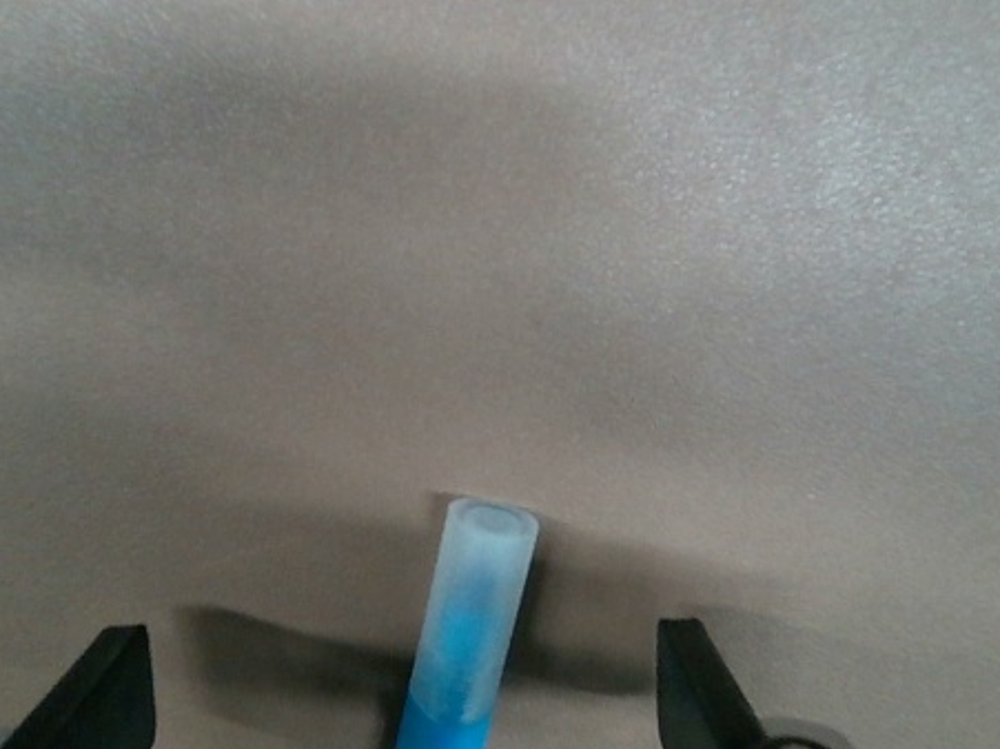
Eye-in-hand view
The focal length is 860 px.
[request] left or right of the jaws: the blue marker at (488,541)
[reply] right
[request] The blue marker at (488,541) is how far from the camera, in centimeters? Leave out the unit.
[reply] 14.3
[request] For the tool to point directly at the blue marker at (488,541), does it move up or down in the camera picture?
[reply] up
